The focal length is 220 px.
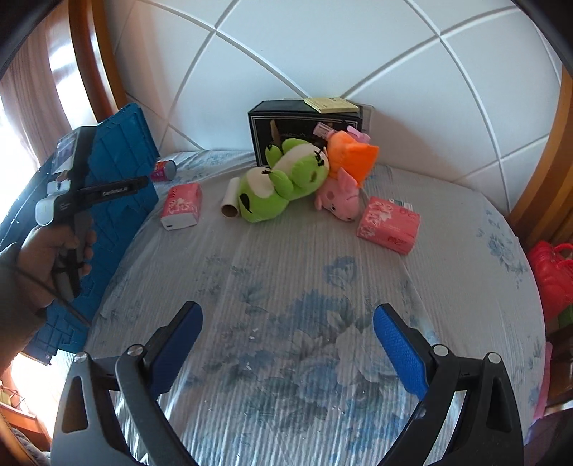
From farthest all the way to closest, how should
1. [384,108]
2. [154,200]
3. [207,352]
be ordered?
[154,200] → [384,108] → [207,352]

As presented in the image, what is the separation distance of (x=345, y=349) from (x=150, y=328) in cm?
36.4

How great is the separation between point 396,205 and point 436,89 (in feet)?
1.224

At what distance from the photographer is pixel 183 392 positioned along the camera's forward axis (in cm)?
27.7

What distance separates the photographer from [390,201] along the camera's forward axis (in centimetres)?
42.0

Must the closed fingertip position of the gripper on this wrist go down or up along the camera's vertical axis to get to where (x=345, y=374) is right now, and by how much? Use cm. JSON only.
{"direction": "down", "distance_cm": 16.8}

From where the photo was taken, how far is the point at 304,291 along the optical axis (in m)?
0.384

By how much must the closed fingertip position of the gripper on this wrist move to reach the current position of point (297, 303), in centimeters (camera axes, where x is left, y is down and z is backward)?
(-1.9, 6.9, -24.2)

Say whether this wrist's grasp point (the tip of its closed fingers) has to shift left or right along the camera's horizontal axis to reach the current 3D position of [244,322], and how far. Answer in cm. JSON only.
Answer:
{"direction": "left", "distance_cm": 7.2}

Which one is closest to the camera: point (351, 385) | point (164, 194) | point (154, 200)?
point (351, 385)

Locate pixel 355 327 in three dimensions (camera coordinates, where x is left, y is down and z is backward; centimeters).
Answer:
(-11.5, 14.0, -33.5)

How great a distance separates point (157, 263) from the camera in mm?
445

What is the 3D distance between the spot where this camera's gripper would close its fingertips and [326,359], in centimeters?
23.9

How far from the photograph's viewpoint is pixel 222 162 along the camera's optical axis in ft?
2.204

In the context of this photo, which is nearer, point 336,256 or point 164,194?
point 336,256

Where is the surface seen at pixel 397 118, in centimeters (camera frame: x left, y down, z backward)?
(-31.0, -34.6, -48.8)

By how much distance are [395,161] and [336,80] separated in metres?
0.305

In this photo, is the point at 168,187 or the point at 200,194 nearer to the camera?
the point at 200,194

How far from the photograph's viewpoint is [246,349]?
12.85 inches

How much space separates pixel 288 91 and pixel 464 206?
611 millimetres

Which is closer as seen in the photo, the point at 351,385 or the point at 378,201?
the point at 351,385

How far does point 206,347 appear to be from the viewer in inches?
12.94

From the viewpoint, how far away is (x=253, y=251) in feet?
1.459

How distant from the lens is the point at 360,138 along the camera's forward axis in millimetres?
392

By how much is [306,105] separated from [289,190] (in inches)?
10.27

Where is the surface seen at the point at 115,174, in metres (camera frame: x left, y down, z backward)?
(0.370, -0.147, -0.354)

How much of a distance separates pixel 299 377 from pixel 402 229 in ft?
1.047
